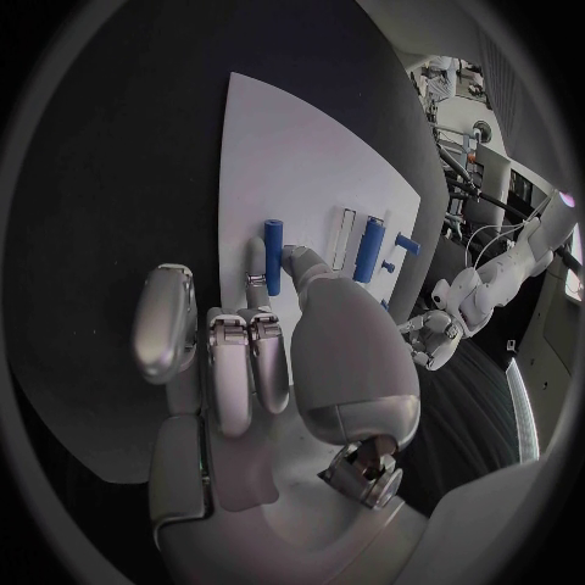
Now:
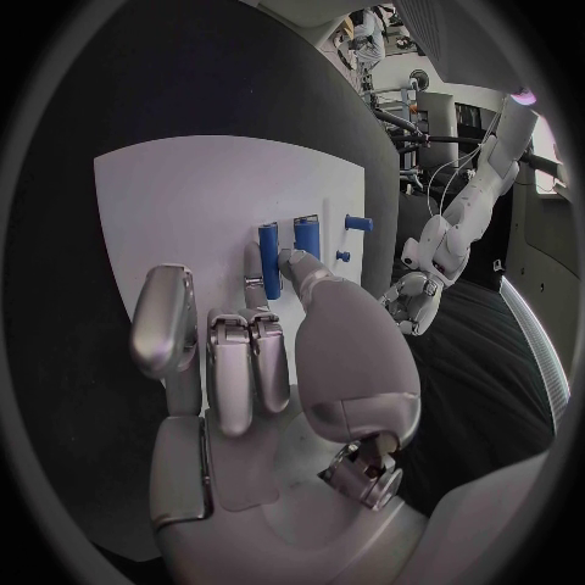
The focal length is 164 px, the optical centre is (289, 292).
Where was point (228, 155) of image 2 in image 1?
[335, 137]
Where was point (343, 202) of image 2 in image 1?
[399, 220]
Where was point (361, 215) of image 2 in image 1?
[409, 237]
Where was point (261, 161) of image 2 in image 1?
[355, 155]
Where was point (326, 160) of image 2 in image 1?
[396, 177]
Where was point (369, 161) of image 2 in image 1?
[425, 193]
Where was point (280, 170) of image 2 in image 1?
[366, 170]
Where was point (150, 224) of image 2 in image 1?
[264, 158]
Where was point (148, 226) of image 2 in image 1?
[261, 157]
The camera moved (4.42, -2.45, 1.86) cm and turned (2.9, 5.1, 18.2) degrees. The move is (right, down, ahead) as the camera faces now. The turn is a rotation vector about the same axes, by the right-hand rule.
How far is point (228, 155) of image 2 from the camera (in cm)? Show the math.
In image 1: (335, 137)
Lens distortion: too large to triangulate
Depth ≈ 11.0 cm
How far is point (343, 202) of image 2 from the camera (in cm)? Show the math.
In image 1: (399, 220)
Lens distortion: too large to triangulate
Depth ≈ 23.4 cm
